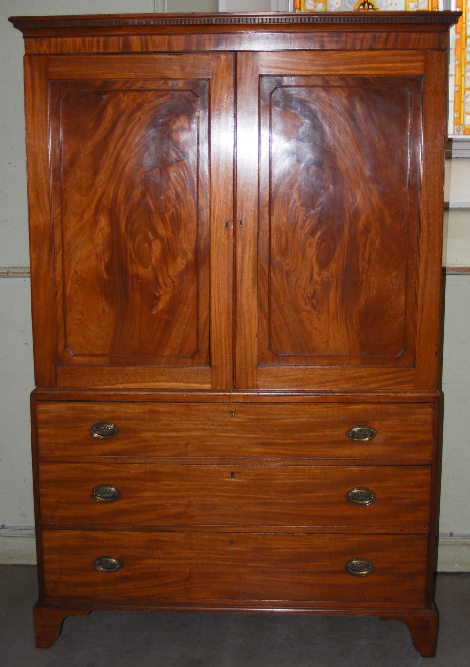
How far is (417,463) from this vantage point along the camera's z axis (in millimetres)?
2062

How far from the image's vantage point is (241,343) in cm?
205

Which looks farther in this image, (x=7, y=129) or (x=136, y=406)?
(x=7, y=129)

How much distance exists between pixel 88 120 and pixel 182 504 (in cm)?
134

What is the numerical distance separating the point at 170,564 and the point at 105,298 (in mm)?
959

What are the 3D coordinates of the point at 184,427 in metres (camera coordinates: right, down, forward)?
(-0.17, 0.32, 2.08)

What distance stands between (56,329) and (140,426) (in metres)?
0.45

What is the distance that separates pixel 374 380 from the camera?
2.06 metres

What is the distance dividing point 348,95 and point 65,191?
987 millimetres

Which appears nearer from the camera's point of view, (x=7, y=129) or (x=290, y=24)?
(x=290, y=24)

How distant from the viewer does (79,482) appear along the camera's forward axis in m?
2.11

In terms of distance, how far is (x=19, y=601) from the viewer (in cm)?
247

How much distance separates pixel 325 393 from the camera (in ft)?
6.73

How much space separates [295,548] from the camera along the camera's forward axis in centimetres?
209

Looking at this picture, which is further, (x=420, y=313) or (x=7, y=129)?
(x=7, y=129)

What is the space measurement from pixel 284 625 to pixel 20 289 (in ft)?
5.84

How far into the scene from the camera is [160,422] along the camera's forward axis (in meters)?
2.08

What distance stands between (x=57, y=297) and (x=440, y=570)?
2061mm

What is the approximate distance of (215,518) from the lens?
6.88 feet

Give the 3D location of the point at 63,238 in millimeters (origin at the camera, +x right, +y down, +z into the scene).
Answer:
(-586, -323, 2053)

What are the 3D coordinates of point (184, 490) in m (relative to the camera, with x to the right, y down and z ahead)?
(-0.18, 0.55, 2.09)
